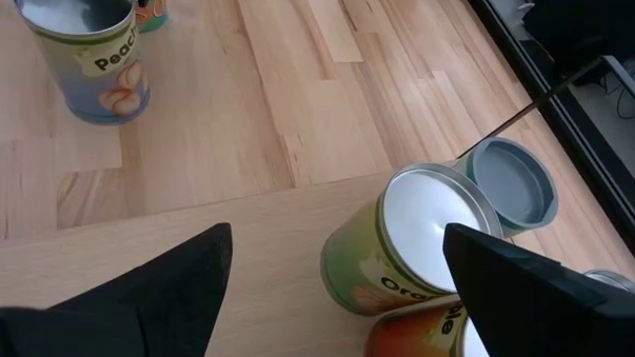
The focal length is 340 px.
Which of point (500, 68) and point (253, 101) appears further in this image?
point (500, 68)

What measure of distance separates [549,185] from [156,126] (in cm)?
31.1

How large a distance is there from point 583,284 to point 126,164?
0.299 m

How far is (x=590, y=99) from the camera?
2160 millimetres

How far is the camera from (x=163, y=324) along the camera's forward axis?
0.066 metres

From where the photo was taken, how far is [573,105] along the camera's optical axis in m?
2.072

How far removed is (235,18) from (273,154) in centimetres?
18.1

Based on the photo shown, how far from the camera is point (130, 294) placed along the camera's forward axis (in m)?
0.062

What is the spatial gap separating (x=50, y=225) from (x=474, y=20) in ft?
2.009

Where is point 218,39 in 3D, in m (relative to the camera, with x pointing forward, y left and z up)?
(0.368, 0.108, 0.152)

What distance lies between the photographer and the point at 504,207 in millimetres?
215

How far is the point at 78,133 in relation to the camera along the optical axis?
0.277m

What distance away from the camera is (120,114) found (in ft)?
0.939

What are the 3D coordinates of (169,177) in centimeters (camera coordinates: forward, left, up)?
(28.4, 12.5, 0.1)

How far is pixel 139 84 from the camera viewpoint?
0.281 meters

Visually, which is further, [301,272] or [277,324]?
[301,272]

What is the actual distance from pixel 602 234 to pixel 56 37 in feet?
1.878

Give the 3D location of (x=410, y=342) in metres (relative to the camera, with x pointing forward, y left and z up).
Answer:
(0.185, -0.050, -0.089)

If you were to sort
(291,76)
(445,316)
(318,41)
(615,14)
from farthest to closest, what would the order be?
(615,14), (318,41), (291,76), (445,316)

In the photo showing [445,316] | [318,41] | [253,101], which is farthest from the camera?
[318,41]

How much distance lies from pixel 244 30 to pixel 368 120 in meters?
0.174

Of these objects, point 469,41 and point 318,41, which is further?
point 469,41

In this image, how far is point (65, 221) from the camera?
245mm
